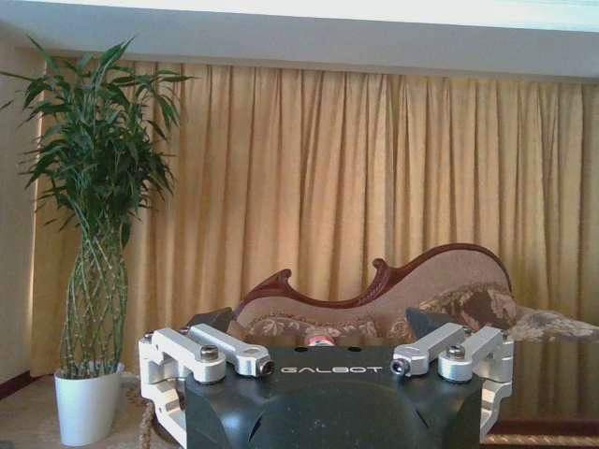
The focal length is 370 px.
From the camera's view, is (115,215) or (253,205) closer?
(115,215)

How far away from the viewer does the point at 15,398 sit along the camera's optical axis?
2354 mm

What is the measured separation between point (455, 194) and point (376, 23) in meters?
1.417

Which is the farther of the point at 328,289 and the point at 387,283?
the point at 328,289

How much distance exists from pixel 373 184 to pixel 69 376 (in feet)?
7.350

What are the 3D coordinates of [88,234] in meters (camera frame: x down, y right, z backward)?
(0.026, -1.134, -1.953)

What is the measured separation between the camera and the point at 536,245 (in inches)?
110.13

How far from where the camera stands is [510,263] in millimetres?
2816

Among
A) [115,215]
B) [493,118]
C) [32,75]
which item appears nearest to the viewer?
[115,215]

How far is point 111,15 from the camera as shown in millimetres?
2032

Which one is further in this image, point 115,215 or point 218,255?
point 218,255

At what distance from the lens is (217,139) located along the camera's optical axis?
107.44 inches

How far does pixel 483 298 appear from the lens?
195.0 cm

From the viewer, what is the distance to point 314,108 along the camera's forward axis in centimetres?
277.3

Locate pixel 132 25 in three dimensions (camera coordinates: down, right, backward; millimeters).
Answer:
(-1187, -981, -2125)

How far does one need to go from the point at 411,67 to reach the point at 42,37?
8.035 feet

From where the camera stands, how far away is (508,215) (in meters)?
2.813

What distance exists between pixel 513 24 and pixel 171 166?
229.3cm

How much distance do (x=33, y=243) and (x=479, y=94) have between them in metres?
3.522

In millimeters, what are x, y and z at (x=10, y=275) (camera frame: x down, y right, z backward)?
(306, -1930, -2429)

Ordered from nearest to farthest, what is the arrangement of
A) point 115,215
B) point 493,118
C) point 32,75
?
1. point 115,215
2. point 32,75
3. point 493,118

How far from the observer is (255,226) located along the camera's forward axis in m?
2.732

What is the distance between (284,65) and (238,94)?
0.404 m
